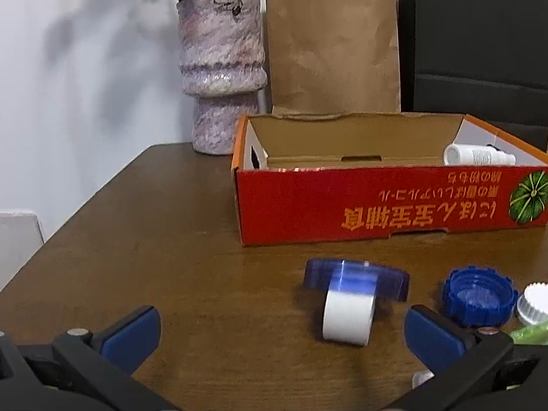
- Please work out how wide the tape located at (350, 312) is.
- 3cm
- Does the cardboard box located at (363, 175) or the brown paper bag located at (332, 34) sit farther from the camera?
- The brown paper bag
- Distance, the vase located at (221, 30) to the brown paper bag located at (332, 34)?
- 17cm
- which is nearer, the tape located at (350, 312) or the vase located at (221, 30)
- The tape
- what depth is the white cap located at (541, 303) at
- 22cm
